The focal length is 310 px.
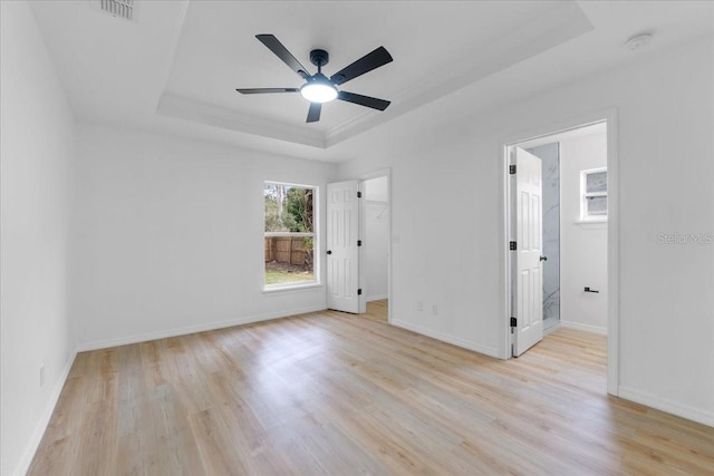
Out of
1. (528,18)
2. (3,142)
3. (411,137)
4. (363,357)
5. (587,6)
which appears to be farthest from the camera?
(411,137)

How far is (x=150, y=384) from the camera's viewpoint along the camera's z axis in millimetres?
2652

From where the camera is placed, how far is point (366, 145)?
434 centimetres

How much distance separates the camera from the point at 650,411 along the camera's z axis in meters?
2.17

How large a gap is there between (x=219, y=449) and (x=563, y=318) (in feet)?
14.7

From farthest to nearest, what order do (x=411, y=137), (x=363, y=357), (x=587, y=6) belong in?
(x=411, y=137) → (x=363, y=357) → (x=587, y=6)

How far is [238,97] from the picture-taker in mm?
3328

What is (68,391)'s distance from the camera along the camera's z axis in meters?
2.51

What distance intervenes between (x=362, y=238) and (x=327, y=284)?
107cm

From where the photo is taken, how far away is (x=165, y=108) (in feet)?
10.7

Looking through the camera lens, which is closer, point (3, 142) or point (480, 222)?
point (3, 142)

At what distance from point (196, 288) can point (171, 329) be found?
1.87ft

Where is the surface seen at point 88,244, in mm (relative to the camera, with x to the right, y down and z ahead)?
(-2971, 74, 3438)

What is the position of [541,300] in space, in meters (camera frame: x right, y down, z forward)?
(2.19, 0.74, 3.68)

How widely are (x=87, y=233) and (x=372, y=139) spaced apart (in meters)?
3.47

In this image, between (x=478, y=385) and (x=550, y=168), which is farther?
(x=550, y=168)

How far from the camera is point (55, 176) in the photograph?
8.08 feet

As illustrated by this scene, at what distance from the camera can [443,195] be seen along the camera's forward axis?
370 cm

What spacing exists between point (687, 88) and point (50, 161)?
15.0 ft

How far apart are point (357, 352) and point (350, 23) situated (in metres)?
2.95

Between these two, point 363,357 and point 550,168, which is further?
point 550,168

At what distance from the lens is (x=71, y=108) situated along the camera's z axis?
3074 millimetres

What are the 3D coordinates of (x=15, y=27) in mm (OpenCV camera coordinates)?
(-1757, -1083, 1595)
